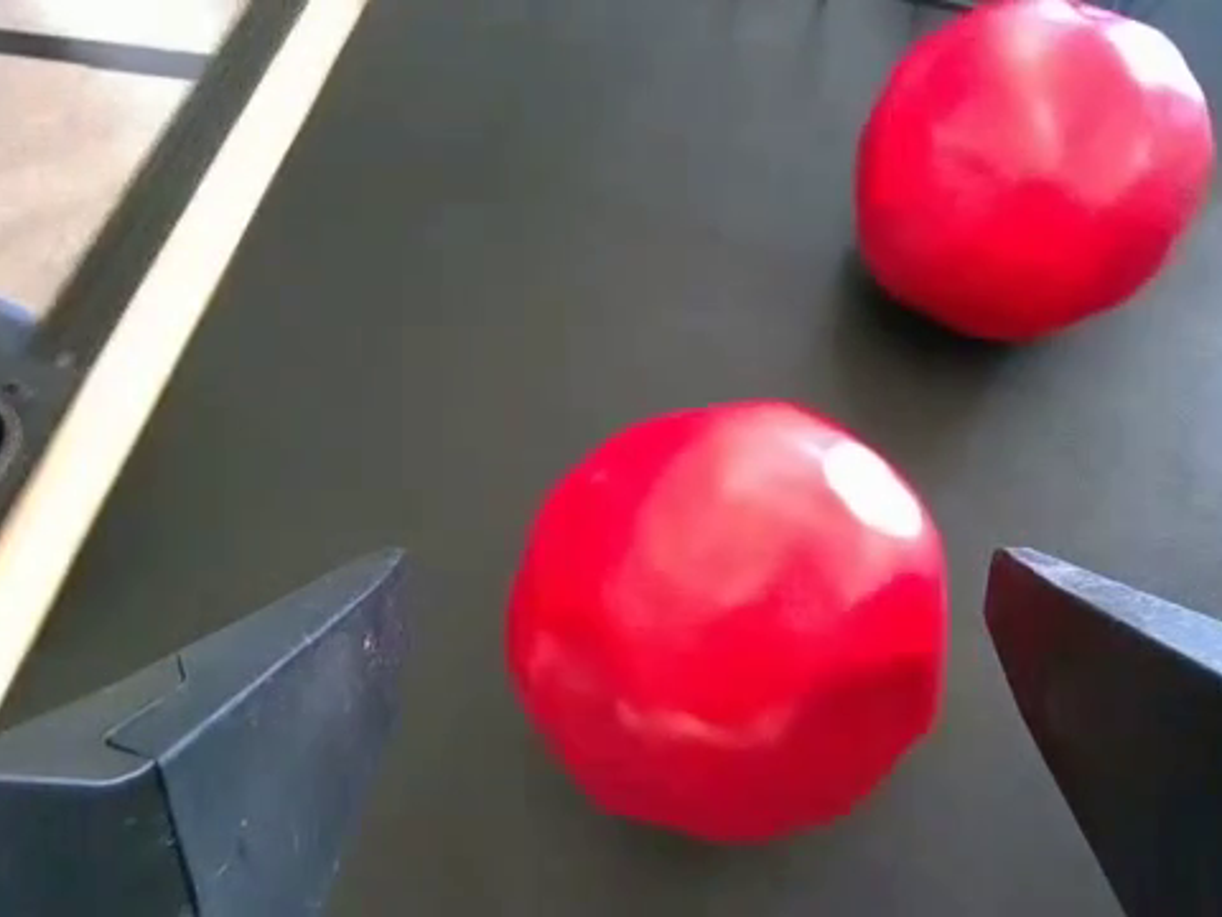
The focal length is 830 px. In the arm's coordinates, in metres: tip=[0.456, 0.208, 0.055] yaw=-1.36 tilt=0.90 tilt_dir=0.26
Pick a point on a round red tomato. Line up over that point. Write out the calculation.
Round red tomato: at (729, 640)
Going straight down, the gripper lands at: (727, 602)
Error right in the picture ≈ 0.000 m
Error up in the picture ≈ -0.008 m
Picture right, in the arm's axes = (cos(yaw), sin(yaw)) = (cos(-1.36), sin(-1.36)) = (0.209, -0.978)
Picture up, in the arm's axes = (-sin(yaw), cos(yaw)) = (0.978, 0.209)
Move = error right × picture right + error up × picture up = 0.000 × (0.209, -0.978) + (-0.008) × (0.978, 0.209) = (-0.008, -0.002) m
New position = tip + move = (0.456, 0.208) + (-0.008, -0.002) = (0.448, 0.206) m
Distance to move = √((-0.008)² + (-0.002)²) = 0.008 m
Lined up to begin with (within 0.02 m)? 0.008 < 0.02, so yes
